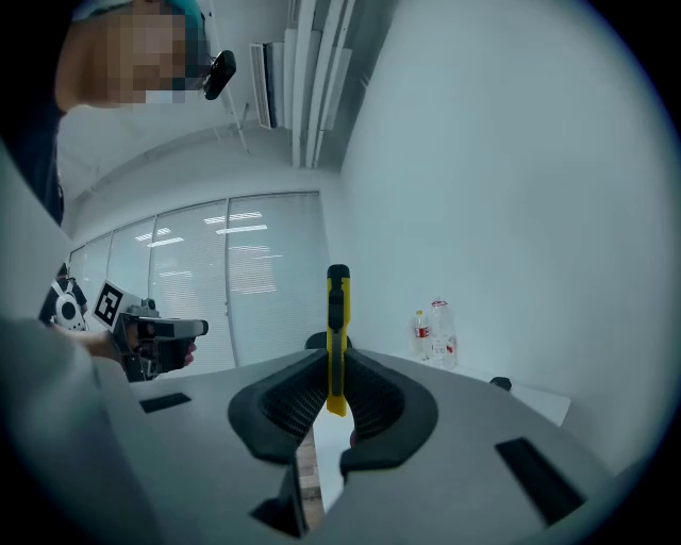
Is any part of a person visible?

Yes, at the upper left.

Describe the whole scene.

A black gripper holds a yellow and black utility knife upright in a room with white walls. Clear plastic bottles stand on a white surface to the right, and windows or glass panels line the back. On the left, a person whose face is pixelated is partly in view, along with a handheld device bearing a black and white square marker.

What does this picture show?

A fisheye view of a black gripper holding a yellow cutter in a white room, with a person partly visible on the left.

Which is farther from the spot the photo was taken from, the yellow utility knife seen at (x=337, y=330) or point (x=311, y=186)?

point (x=311, y=186)

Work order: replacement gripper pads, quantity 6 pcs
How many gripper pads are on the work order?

The work order lists 6 pcs of replacement gripper pads.

